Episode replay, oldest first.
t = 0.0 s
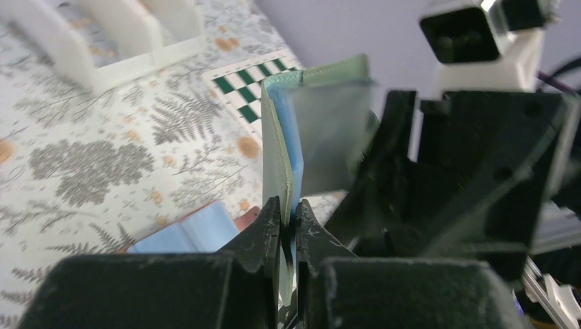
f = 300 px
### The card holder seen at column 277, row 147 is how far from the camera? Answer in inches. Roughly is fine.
About 5 in.

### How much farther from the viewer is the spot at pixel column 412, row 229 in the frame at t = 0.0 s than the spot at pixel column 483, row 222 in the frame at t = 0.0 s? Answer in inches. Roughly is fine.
About 2 in.

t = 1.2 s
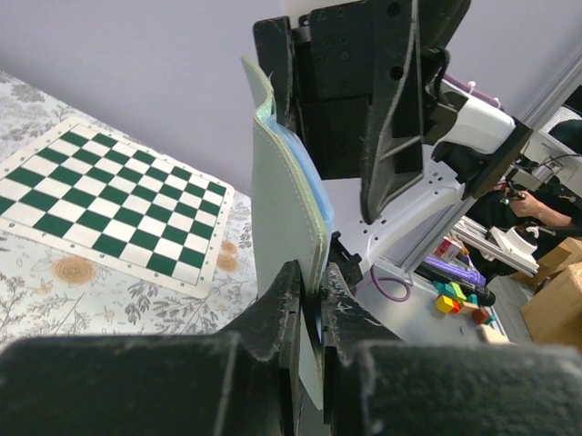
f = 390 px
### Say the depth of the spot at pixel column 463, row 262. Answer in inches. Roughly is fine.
About 44 in.

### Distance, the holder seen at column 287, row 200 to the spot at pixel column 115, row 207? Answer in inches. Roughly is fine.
About 22 in.

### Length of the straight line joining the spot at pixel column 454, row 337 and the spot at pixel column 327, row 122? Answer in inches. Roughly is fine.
About 28 in.

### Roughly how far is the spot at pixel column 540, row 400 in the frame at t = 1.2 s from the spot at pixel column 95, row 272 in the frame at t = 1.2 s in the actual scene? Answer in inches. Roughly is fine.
About 22 in.

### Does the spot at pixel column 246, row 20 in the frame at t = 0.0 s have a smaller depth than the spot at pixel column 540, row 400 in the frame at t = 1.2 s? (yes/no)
No.

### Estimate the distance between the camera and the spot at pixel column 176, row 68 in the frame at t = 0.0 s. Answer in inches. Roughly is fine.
About 21 in.

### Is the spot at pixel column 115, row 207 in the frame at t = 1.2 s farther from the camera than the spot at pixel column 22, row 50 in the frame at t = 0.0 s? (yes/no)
Yes.

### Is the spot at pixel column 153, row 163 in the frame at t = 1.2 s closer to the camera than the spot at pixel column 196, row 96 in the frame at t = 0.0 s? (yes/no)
No.

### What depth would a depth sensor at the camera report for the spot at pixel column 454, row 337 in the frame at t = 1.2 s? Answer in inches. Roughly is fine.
About 31 in.

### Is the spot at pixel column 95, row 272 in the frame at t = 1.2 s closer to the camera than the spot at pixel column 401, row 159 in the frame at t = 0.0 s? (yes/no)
No.

